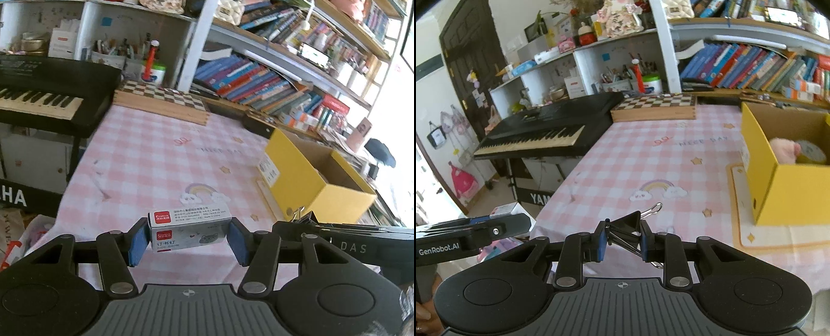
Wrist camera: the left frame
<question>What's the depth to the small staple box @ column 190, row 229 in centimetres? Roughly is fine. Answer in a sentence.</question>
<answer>Along the camera's viewing axis, the small staple box @ column 190, row 229 is 13 centimeters out.</answer>
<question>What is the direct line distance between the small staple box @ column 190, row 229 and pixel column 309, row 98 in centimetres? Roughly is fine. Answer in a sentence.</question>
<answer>distance from the small staple box @ column 190, row 229 to pixel column 309, row 98 is roughly 100 centimeters</answer>
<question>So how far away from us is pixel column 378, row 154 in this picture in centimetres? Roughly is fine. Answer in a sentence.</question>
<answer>Pixel column 378, row 154 appears at a camera distance of 126 centimeters.</answer>
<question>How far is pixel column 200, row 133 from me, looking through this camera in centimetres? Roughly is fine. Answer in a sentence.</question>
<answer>Pixel column 200, row 133 is at a depth of 62 centimeters.</answer>
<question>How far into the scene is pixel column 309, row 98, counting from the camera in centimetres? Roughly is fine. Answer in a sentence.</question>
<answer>The distance from the camera to pixel column 309, row 98 comes out to 93 centimeters.</answer>
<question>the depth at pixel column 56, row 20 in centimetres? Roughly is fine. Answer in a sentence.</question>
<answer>The photo places pixel column 56, row 20 at a depth of 69 centimeters.</answer>
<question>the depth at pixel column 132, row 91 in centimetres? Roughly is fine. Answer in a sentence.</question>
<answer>Pixel column 132, row 91 sits 59 centimeters from the camera.</answer>
